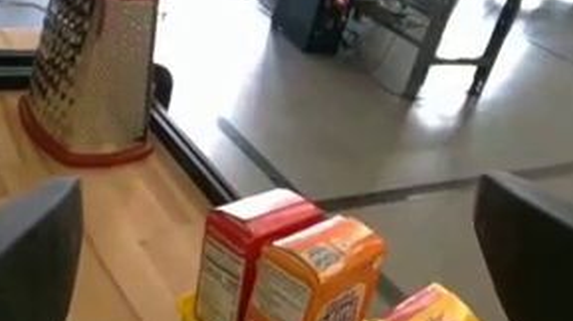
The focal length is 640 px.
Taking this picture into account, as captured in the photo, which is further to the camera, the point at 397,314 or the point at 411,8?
the point at 411,8

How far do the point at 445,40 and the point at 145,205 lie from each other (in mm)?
3372

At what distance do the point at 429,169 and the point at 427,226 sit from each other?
1.509 feet

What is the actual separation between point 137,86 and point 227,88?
7.786 feet

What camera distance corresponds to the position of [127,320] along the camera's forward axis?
48.7cm

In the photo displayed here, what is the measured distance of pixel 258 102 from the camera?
9.675 ft

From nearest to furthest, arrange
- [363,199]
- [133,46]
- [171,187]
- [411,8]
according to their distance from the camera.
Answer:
[133,46], [171,187], [363,199], [411,8]

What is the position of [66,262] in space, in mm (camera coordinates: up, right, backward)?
(-15, -34, -97)

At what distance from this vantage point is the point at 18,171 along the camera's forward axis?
23.65 inches

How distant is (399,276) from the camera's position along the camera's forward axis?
6.936ft

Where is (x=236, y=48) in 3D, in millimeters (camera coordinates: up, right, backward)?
(613, -275, -3470)

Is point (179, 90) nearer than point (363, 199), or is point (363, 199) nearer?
point (363, 199)

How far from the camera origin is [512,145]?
10.845ft

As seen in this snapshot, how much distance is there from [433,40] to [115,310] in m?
3.095

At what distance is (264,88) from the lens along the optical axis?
310.8 centimetres

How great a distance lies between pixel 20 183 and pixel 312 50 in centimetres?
320.5

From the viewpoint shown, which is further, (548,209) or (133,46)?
(133,46)

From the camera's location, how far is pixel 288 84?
127.40 inches

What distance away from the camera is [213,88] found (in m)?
2.950

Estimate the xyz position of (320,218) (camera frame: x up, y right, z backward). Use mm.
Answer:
(-38, 21, -439)

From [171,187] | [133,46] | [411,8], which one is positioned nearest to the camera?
[133,46]

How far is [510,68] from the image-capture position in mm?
4412

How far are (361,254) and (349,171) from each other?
2.227 metres
